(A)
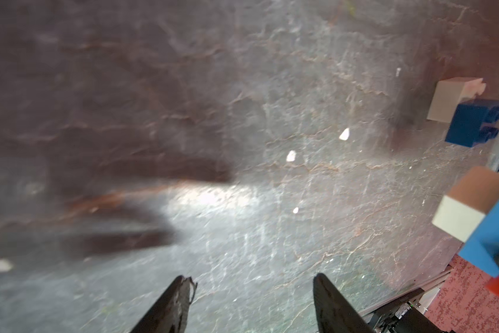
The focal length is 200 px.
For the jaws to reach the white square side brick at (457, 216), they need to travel 12.8 centimetres right, 1.0 centimetres up and 3.6 centimetres forward.
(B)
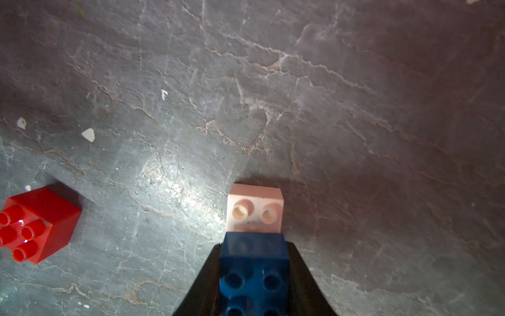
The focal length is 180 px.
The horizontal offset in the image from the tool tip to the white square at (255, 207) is 0.3 centimetres right.
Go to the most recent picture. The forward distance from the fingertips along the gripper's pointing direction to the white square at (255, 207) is 1.3 centimetres.
